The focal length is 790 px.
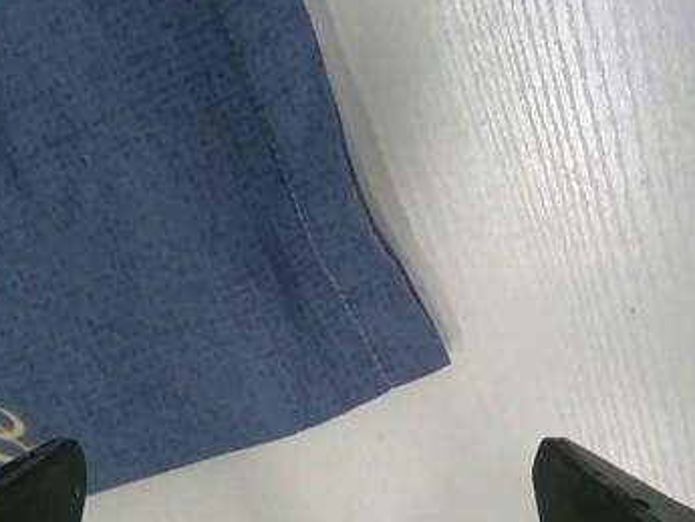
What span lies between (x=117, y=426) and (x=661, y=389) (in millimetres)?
172

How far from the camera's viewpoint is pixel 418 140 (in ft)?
0.703

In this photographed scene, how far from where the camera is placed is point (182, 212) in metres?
0.218

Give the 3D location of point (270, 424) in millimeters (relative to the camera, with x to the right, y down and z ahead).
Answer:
(-24, 52, 246)

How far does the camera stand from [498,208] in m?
0.222

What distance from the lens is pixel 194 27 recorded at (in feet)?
0.655

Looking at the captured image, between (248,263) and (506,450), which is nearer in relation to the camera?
(248,263)

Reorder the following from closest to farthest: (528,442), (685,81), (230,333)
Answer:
1. (685,81)
2. (230,333)
3. (528,442)

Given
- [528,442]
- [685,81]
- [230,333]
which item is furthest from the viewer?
[528,442]

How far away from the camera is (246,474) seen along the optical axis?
25.7 cm

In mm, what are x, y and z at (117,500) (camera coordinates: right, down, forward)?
(-79, 82, 262)

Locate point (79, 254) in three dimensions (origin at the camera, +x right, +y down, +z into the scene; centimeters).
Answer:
(-7.7, -0.2, 22.5)

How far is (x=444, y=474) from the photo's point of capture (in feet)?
0.846

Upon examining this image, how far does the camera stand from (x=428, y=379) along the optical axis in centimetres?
24.3

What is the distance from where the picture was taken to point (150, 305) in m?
0.230

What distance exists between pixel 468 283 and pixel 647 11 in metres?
0.083

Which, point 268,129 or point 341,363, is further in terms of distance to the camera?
point 341,363

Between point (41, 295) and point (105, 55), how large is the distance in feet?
0.241

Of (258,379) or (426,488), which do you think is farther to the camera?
(426,488)

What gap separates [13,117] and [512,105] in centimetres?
13.1

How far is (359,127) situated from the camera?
213 mm

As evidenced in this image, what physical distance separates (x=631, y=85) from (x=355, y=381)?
112mm
